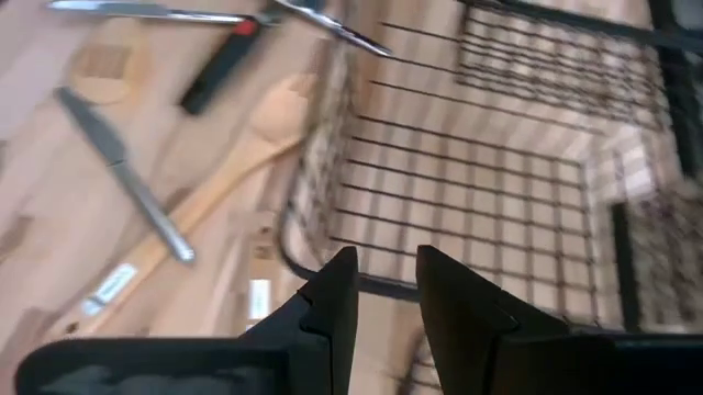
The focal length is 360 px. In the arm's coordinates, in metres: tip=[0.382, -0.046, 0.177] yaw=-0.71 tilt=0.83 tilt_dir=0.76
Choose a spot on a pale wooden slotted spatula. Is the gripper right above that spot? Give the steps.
Pale wooden slotted spatula: pixel (271, 135)
Going straight down, the gripper lands at: (347, 328)
Gap right in the image ≈ -0.072 m
Gap up in the image ≈ 0.162 m
Image right, in the arm's axes = (cos(yaw), sin(yaw)) = (cos(-0.71), sin(-0.71)) = (0.758, -0.652)
Image up, in the arm's axes = (-sin(yaw), cos(yaw)) = (0.652, 0.758)
Move = gap right · image right + gap up · image up = -0.072 · (0.758, -0.652) + 0.162 · (0.652, 0.758) = (0.051, 0.170) m
Goal = tip + move = (0.382, -0.046) + (0.051, 0.170) = (0.433, 0.124) m
Length of the move = √(0.051² + 0.170²) = 0.177 m
Lined up (within 0.02 m)? 0.177 ≥ 0.02, so no
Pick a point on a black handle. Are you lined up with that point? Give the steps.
Black handle: pixel (247, 31)
Going straight down, the gripper lands at: (347, 328)
Gap right in the image ≈ -0.104 m
Gap up in the image ≈ 0.265 m
Image right, in the arm's axes = (cos(yaw), sin(yaw)) = (cos(-0.71), sin(-0.71)) = (0.758, -0.652)
Image up, in the arm's axes = (-sin(yaw), cos(yaw)) = (0.652, 0.758)
Move = gap right · image right + gap up · image up = -0.104 · (0.758, -0.652) + 0.265 · (0.652, 0.758) = (0.094, 0.269) m
Goal = tip + move = (0.382, -0.046) + (0.094, 0.269) = (0.476, 0.223) m
Length of the move = √(0.094² + 0.269²) = 0.285 m
Lined up (within 0.02 m)? 0.285 ≥ 0.02, so no
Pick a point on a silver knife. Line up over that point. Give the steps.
Silver knife: pixel (101, 135)
Going straight down, the gripper lands at: (347, 328)
Gap right in the image ≈ -0.220 m
Gap up in the image ≈ 0.156 m
Image right, in the arm's axes = (cos(yaw), sin(yaw)) = (cos(-0.71), sin(-0.71)) = (0.758, -0.652)
Image up, in the arm's axes = (-sin(yaw), cos(yaw)) = (0.652, 0.758)
Move = gap right · image right + gap up · image up = -0.220 · (0.758, -0.652) + 0.156 · (0.652, 0.758) = (-0.065, 0.262) m
Goal = tip + move = (0.382, -0.046) + (-0.065, 0.262) = (0.317, 0.216) m
Length of the move = √((-0.065)² + 0.262²) = 0.270 m
Lined up already (within 0.02 m)? 0.270 ≥ 0.02, so no
